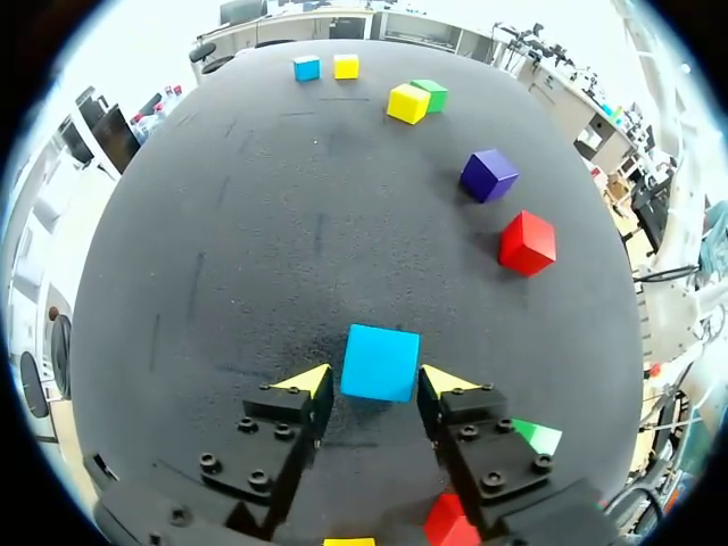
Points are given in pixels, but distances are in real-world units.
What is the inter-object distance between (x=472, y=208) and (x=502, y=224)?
0.091ft

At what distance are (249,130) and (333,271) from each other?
0.18 meters

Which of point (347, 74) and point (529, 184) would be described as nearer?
point (529, 184)

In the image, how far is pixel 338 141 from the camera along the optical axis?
18.2cm

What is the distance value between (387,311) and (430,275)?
0.116 feet

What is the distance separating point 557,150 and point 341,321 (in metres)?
0.38

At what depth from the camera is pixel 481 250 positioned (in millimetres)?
156

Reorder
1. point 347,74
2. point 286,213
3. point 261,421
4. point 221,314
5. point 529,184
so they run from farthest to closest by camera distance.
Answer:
point 347,74
point 529,184
point 286,213
point 221,314
point 261,421

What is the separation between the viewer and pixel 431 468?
0.338ft

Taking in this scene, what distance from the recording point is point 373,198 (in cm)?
16.2

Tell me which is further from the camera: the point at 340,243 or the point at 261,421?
the point at 340,243

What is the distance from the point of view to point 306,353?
122 mm

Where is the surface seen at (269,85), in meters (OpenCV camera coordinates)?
(-0.145, -0.264, 0.224)

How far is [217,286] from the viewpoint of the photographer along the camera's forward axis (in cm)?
12.8

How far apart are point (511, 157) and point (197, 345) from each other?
0.32 metres

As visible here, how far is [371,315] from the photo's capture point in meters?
0.13

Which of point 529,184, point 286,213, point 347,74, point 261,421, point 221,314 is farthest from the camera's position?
point 347,74

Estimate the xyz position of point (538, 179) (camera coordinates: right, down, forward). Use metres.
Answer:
(0.178, -0.108, 0.200)

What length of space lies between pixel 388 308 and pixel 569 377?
155mm

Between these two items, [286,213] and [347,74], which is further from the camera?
[347,74]

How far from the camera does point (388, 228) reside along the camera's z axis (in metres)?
0.15

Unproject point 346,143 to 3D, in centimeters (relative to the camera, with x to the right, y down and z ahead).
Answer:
(-2.5, -11.5, 18.2)

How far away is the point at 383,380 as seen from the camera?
9.1 centimetres
